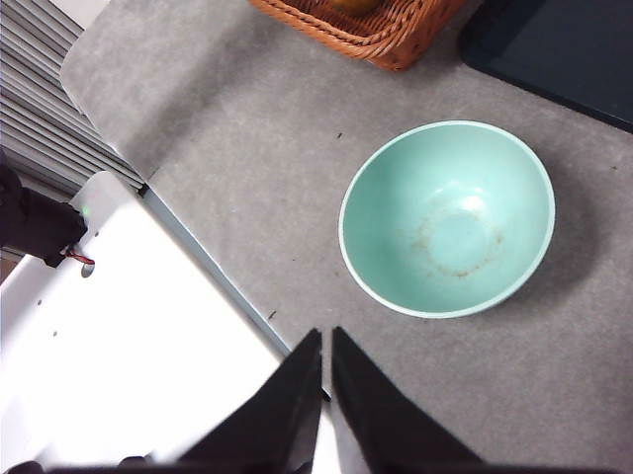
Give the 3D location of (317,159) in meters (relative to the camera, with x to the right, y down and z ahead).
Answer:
(-0.005, -0.065, 0.376)

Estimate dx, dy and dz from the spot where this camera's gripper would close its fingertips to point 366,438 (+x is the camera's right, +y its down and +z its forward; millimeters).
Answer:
(6, 3, -50)

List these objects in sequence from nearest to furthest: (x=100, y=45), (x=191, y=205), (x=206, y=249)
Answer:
(x=206, y=249)
(x=191, y=205)
(x=100, y=45)

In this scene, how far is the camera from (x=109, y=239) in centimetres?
45.9

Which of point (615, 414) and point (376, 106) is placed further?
point (376, 106)

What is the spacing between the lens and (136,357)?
0.39 meters

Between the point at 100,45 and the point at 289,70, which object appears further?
the point at 100,45

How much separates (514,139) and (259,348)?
226 mm

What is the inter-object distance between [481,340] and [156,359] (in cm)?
26.1

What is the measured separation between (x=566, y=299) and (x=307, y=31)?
0.867 feet

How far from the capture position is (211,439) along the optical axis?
0.238ft

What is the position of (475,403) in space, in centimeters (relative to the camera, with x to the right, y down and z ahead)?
(8.8, 9.8, 26.1)

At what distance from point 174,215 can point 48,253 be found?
0.498ft

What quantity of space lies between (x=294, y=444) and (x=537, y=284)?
23.4cm

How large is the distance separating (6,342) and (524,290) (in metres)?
0.51

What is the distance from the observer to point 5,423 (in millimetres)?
431

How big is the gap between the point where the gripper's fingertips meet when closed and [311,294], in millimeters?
212

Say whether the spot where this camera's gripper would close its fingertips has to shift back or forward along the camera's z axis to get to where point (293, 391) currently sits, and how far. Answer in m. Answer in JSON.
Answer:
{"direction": "back", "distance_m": 0.036}

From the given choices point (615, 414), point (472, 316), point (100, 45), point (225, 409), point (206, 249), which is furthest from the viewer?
point (100, 45)

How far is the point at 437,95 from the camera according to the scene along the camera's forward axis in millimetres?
347

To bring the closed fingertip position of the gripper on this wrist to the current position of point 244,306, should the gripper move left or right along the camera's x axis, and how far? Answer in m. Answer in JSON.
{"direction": "left", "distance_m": 0.065}

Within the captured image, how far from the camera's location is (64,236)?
0.47 metres

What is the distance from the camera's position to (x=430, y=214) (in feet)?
1.02

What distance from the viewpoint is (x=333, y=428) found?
0.29 m

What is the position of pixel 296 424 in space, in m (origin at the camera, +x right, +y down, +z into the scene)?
(-0.005, 0.033, 0.078)

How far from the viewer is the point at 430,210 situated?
12.28 inches

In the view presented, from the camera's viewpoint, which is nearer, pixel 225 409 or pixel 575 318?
pixel 575 318
